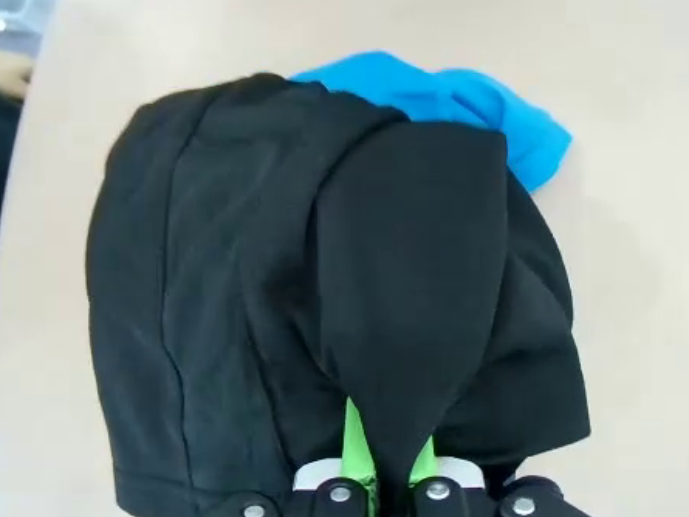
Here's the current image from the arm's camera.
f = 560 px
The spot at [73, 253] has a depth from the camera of 39.0cm.
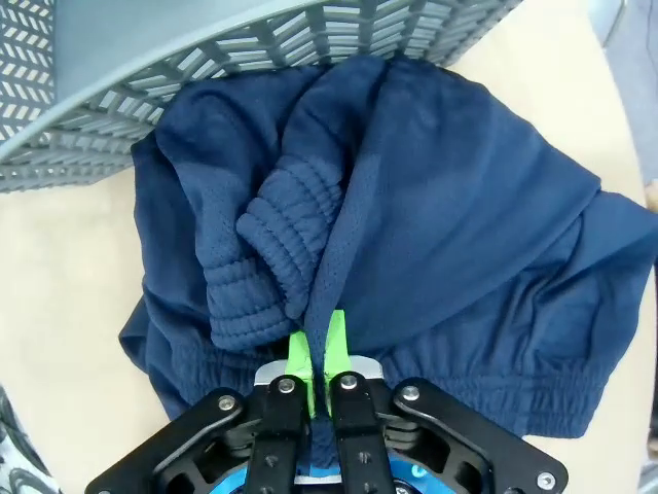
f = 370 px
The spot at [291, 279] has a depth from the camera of 12.8cm.
